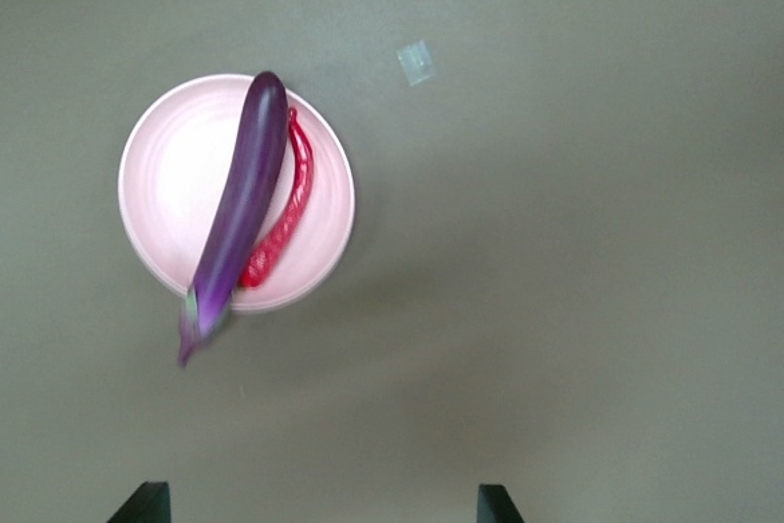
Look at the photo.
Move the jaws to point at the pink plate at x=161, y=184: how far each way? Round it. Roughly 16 centimeters to the left and 13 centimeters up.
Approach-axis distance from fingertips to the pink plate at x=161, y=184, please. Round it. 29 centimeters more.
